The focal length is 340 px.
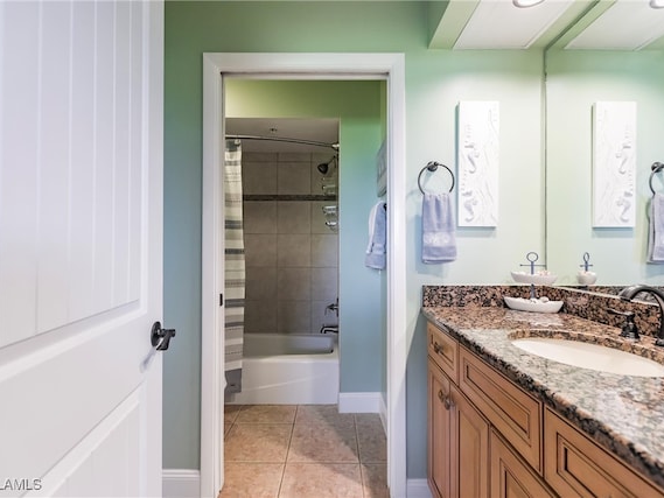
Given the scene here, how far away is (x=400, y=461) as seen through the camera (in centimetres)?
161

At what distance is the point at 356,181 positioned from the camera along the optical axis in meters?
2.48

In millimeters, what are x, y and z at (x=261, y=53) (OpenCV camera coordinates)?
(-336, -940, 1636)

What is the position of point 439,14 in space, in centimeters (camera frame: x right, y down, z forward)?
(46, -100, 146)

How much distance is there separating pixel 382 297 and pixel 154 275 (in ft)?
5.43

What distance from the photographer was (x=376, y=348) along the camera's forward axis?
247cm

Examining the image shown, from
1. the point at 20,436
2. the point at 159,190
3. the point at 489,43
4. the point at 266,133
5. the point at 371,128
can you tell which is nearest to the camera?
the point at 20,436

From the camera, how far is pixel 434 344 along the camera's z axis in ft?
4.79

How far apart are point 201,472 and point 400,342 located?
44.4 inches

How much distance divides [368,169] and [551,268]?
1.35 m

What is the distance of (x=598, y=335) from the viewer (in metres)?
1.07

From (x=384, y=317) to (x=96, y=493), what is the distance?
5.84ft

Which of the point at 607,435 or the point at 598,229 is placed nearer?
the point at 607,435

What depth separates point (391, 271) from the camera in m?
1.64

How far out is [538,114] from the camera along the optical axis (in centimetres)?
164

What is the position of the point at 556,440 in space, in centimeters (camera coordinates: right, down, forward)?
(46, 39, 70)

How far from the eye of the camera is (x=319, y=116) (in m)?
2.53

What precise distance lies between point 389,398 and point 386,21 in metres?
1.82

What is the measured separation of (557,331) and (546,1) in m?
1.25

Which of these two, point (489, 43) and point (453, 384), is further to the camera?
point (489, 43)

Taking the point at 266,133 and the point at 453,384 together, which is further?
the point at 266,133

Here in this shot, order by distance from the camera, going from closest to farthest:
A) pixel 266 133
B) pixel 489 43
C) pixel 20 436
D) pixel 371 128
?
pixel 20 436, pixel 489 43, pixel 371 128, pixel 266 133

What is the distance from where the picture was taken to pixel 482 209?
1640 millimetres
